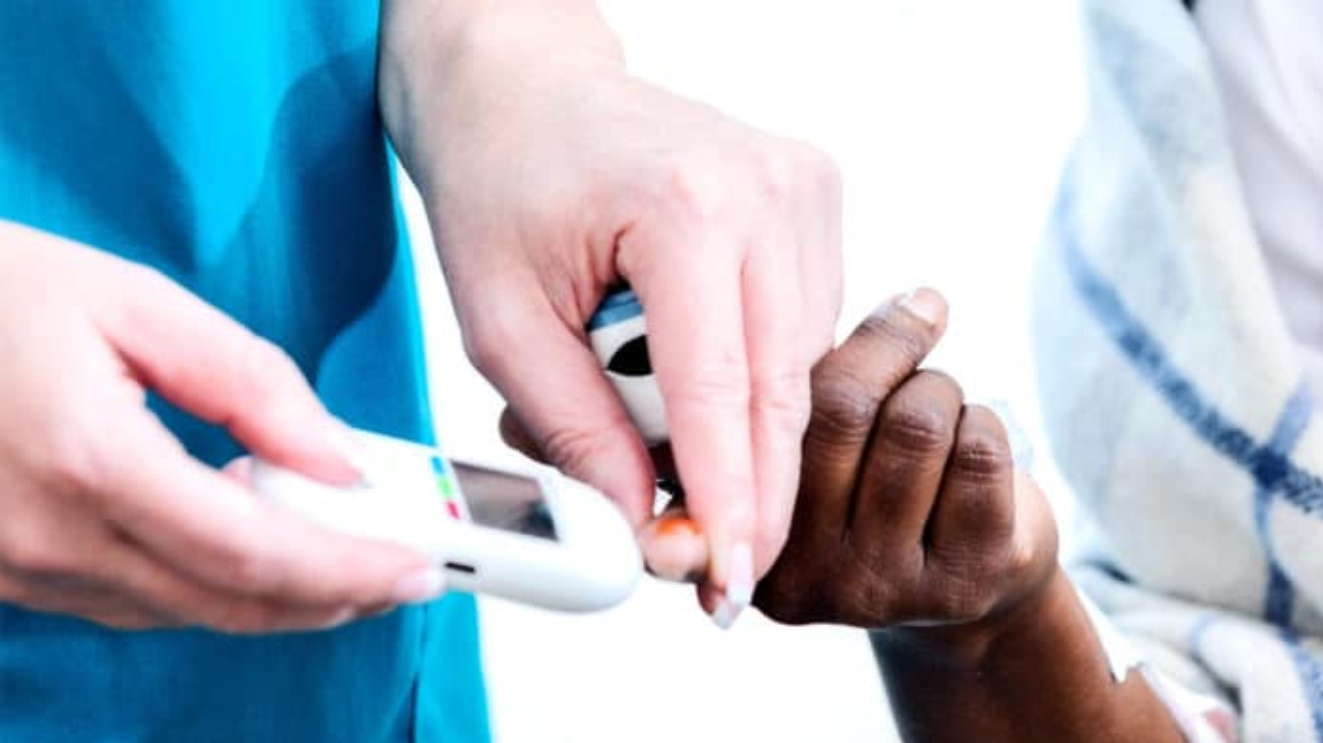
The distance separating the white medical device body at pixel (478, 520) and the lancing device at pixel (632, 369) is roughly 86 mm.
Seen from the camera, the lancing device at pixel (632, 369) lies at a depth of 689 mm.
